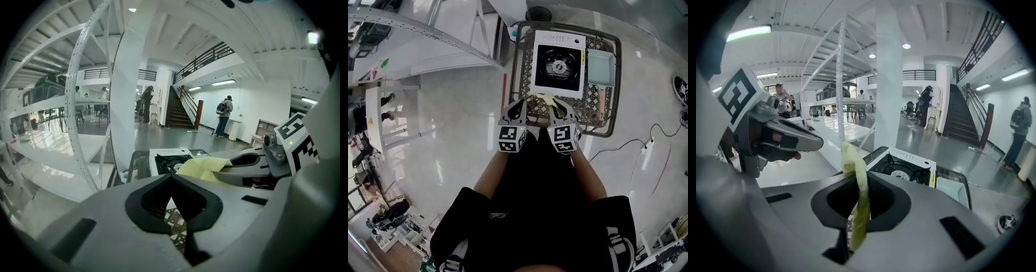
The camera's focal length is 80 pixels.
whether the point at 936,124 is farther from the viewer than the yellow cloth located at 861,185 Yes.
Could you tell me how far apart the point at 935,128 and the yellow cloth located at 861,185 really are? Roughly 3.18 metres.
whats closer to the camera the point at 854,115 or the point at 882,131 The point at 882,131.
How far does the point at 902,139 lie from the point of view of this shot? Roughly 1.90 metres.
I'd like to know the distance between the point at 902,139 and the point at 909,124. Roughly 1.56 metres.
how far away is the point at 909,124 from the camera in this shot Roughly 3.05 metres.
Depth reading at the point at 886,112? Roughly 0.82 metres.
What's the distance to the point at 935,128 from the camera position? Roughly 2.18 metres.
